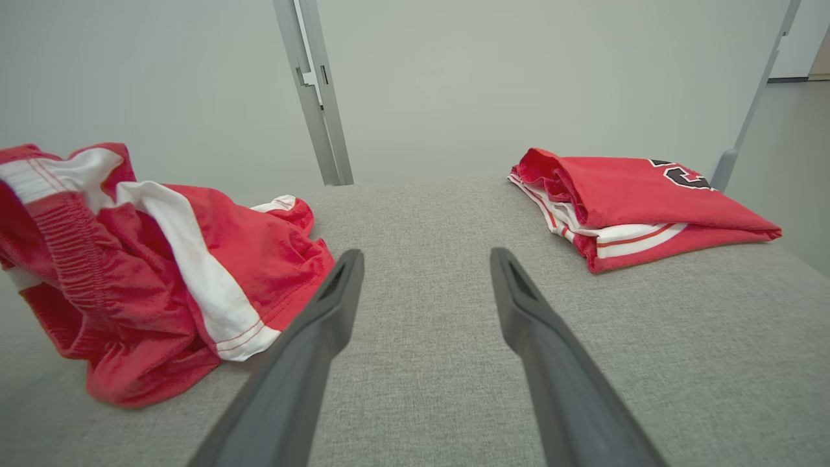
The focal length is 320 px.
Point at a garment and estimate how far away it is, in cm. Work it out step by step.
Location: (165, 276)
Endpoints: (166, 185), (166, 397)
Span in pixels = 397 - 185 = 212 px
True span ≈ 13.4 cm
Distance = focal length × true span / span in pixels = 320 × 13.4 / 212 = 20.2 cm
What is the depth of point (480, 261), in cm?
28.3
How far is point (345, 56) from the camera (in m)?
0.64
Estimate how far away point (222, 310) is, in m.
0.20
